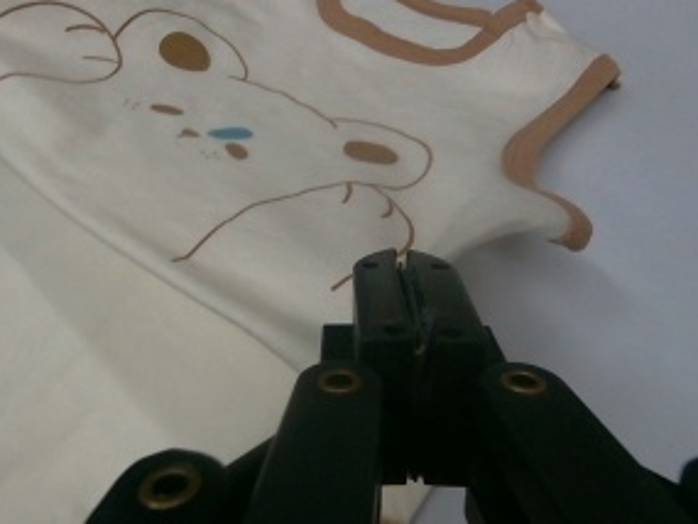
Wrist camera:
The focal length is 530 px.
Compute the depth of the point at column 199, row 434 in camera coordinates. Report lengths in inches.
6.4 inches

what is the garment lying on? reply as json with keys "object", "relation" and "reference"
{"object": "garment", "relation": "on", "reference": "pale surface"}

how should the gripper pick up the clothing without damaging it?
pinch a loose fold or edge gently and lift slowly so the cloth doesn't stretch or snag.

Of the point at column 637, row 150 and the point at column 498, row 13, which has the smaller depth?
The point at column 637, row 150

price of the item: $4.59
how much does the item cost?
the item costs $4.59.

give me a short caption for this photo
a black gripper reaches over a cream garment with a cartoon bear face and brown trim.

